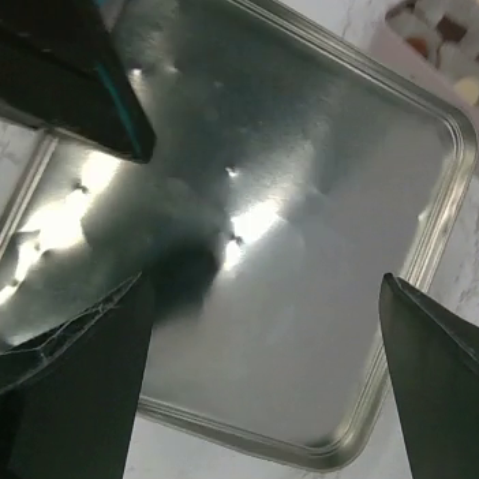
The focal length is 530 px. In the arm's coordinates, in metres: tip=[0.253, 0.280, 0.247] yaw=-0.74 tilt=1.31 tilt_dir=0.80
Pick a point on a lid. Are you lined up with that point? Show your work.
Lid: at (287, 149)
Where the gripper would land if it went straight down: (235, 358)
Error right in the image ≈ 0.019 m
Error up in the image ≈ 0.090 m
Image right, in the arm's axes = (cos(yaw), sin(yaw)) = (cos(-0.74), sin(-0.74)) = (0.738, -0.674)
Image up, in the arm's axes = (-sin(yaw), cos(yaw)) = (0.674, 0.738)
Move = error right × image right + error up × image up = 0.019 × (0.738, -0.674) + 0.090 × (0.674, 0.738) = (0.075, 0.054) m
Target = tip + move = (0.253, 0.280) + (0.075, 0.054) = (0.328, 0.334) m
Distance to move = √(0.075² + 0.054²) = 0.092 m
Lined up (within 0.02 m)? 0.092 ≥ 0.02, so no
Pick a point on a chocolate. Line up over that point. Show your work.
Chocolate: at (453, 29)
Where the gripper would land if it went straight down: (235, 358)
Error right in the image ≈ 0.201 m
Error up in the image ≈ 0.320 m
Image right, in the arm's axes = (cos(yaw), sin(yaw)) = (cos(-0.74), sin(-0.74)) = (0.738, -0.674)
Image up, in the arm's axes = (-sin(yaw), cos(yaw)) = (0.674, 0.738)
Move = error right × image right + error up × image up = 0.201 × (0.738, -0.674) + 0.320 × (0.674, 0.738) = (0.364, 0.101) m
Target = tip + move = (0.253, 0.280) + (0.364, 0.101) = (0.617, 0.381) m
Distance to move = √(0.364² + 0.101²) = 0.378 m
Already lined up (within 0.02 m)? 0.378 ≥ 0.02, so no
